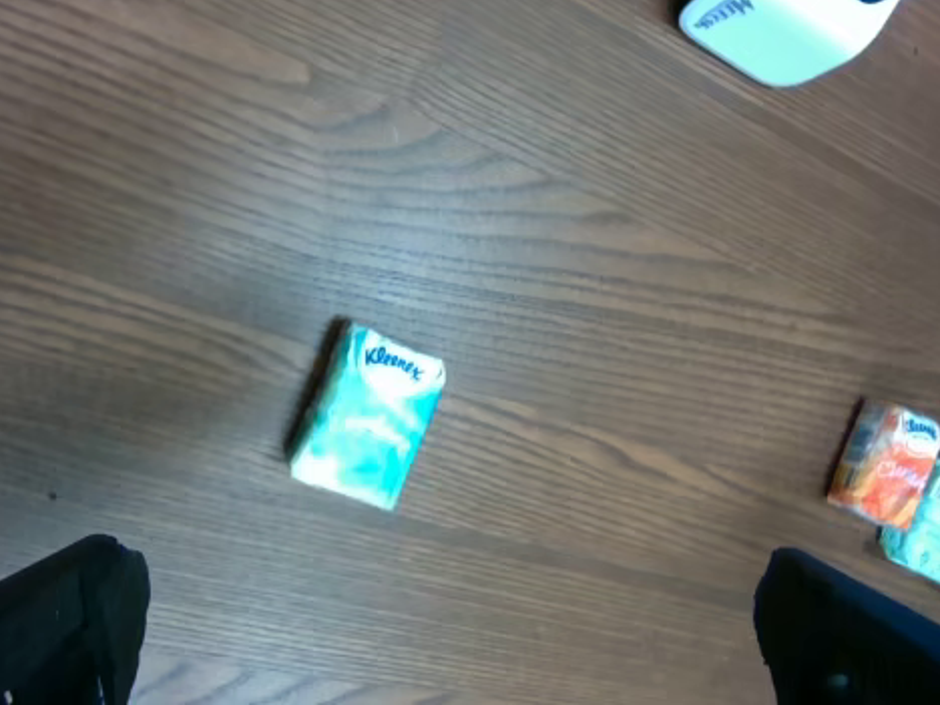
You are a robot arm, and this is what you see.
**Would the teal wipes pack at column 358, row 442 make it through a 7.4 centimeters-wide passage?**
Yes

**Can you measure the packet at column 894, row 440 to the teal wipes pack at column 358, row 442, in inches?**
13.7 inches

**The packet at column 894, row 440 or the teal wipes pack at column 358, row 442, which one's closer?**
The teal wipes pack

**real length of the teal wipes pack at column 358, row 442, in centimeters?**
7.2 centimeters

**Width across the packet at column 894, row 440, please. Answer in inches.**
2.2 inches

